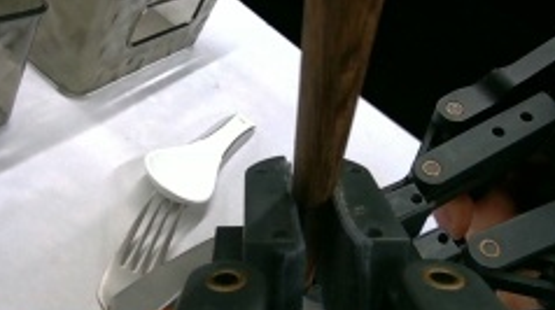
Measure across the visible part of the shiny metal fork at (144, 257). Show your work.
Physical span ~ 2.0 cm
Edge pixels: (122, 245), (157, 264)
Apparent span = sqrt((157 - 122)**2 + (264 - 245)**2) = 40 px
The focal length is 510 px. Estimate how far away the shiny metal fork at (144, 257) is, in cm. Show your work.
Distance from the camera = focal length * physical span / apparent span = 510 * 2.0 / 40 = 25.5 cm
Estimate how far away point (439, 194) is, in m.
0.139
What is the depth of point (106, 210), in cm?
26.6
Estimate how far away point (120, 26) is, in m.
0.292
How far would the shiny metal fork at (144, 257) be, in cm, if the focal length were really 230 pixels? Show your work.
Distance from the camera = focal length * physical span / apparent span = 230 * 2.0 / 40 = 11.5 cm
